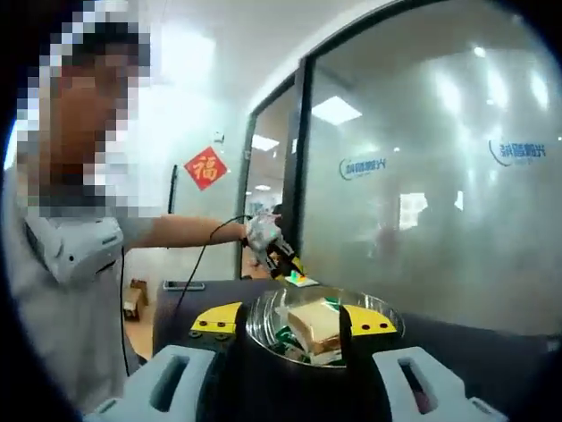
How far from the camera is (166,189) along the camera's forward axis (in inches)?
60.09

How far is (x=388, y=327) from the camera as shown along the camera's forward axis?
66 mm

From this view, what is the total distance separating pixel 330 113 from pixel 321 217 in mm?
560

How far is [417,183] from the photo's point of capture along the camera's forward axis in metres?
0.504

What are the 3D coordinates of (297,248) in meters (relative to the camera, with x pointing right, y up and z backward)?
(0.089, -0.207, -1.041)

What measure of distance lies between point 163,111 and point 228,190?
112.5 centimetres

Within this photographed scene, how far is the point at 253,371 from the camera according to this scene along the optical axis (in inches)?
9.39

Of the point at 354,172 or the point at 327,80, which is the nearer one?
the point at 354,172

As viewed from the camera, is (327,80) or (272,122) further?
(272,122)

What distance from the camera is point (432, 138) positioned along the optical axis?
17.53 inches

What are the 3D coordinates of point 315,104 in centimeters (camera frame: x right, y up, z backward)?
(20.5, 65.4, -100.9)

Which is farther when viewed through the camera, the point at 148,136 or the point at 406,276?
the point at 148,136

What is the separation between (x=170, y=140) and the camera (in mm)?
1526

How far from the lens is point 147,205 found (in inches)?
56.45

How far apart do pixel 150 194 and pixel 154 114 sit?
82.3 centimetres

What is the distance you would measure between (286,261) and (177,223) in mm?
319

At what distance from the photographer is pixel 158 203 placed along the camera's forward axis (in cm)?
148.6

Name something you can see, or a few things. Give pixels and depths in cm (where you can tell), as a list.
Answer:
- bowl [264, 324]
- white shirt [71, 333]
- small colourful cube [304, 281]: 82.3 cm
